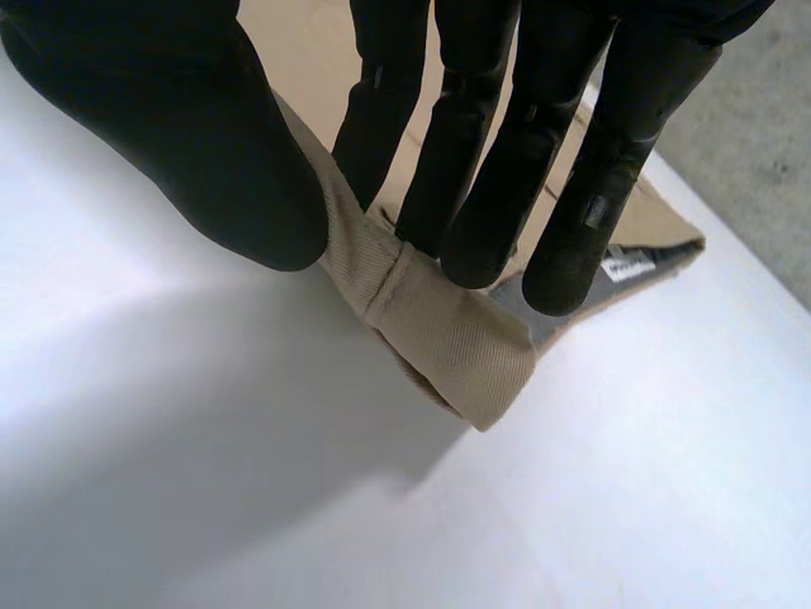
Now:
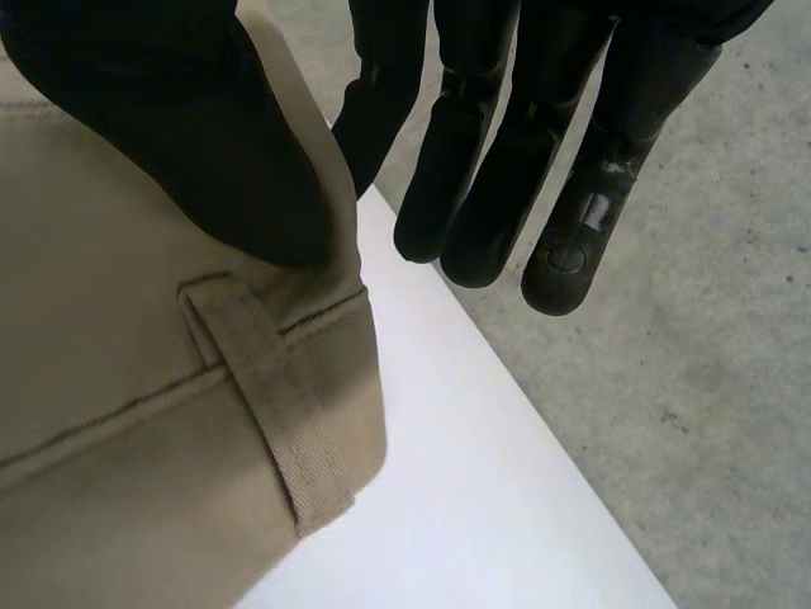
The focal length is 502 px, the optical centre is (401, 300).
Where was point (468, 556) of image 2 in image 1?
[743, 392]
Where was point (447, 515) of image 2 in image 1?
[724, 364]
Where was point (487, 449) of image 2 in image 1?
[751, 328]
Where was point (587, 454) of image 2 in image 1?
out of view
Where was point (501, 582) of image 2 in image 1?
[773, 416]
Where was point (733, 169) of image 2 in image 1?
out of view
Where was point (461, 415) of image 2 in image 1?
[725, 300]
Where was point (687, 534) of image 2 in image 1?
out of view
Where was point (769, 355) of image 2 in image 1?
out of view
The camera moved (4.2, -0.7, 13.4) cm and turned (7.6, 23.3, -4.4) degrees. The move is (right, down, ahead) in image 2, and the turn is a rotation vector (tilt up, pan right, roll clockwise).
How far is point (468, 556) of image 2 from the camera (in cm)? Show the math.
In image 1: (743, 392)
Lens distortion: small
Corrected for the turn = (743, 392) rotated by (-7.6, -23.3, 4.4) degrees = (495, 459)
Parallax in y = 459 − 556 = -97 px
Pixels from centre = 459 − 300 = 159 px
Depth = (focal length × move down − pixels from centre × move ahead) / parallax = (502 × (-0.7) − 159 × 13.4) / (-97) = (-351.4 − 2130.6) / (-97) = -2482 / (-97) = 25.6 cm
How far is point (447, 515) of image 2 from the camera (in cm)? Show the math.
In image 1: (724, 364)
Lens distortion: small
Corrected for the turn = (724, 364) rotated by (-7.6, -23.3, 4.4) degrees = (482, 434)
Parallax in y = 434 − 515 = -81 px
Pixels from centre = 434 − 300 = 134 px
Depth = (focal length × move down − pixels from centre × move ahead) / parallax = (502 × (-0.7) − 134 × 13.4) / (-81) = (-351.4 − 1795.6) / (-81) = -2147 / (-81) = 26.5 cm
